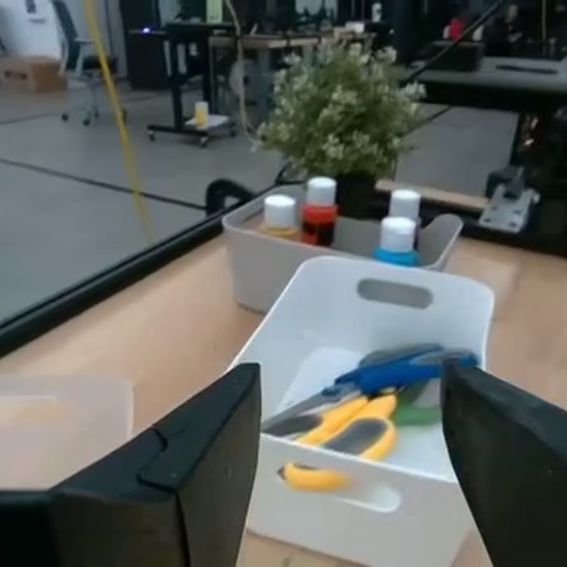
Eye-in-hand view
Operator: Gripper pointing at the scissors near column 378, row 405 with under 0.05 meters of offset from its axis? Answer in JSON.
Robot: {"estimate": false}
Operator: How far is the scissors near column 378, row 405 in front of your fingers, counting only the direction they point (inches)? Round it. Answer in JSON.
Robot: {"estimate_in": 6}
